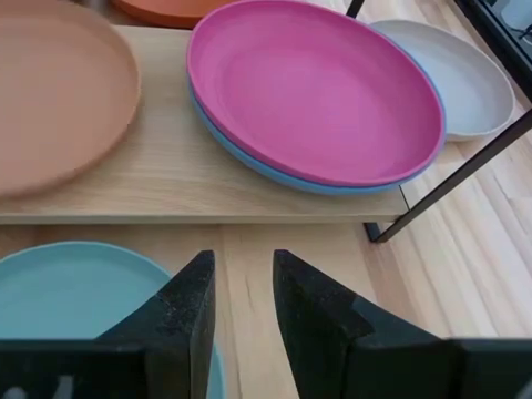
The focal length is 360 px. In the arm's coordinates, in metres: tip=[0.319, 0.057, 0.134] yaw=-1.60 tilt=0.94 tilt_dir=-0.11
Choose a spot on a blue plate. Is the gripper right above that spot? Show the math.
Blue plate: pixel (278, 175)
Spot straight below the gripper: (205, 353)
Gap right in the picture ≈ 0.036 m
Gap up in the picture ≈ 0.090 m
Picture right, in the arm's axes = (cos(yaw), sin(yaw)) = (cos(-1.60), sin(-1.60)) = (-0.029, -1.000)
Picture up, in the arm's axes = (-sin(yaw), cos(yaw)) = (1.000, -0.029)
Move = gap right × picture right + gap up × picture up = 0.036 × (-0.029, -1.000) + 0.090 × (1.000, -0.029) = (0.089, -0.039) m
Target = tip + move = (0.319, 0.057) + (0.089, -0.039) = (0.408, 0.018) m
Length of the move = √(0.089² + (-0.039)²) = 0.097 m
Lined up (within 0.02 m)? 0.097 ≥ 0.02, so no
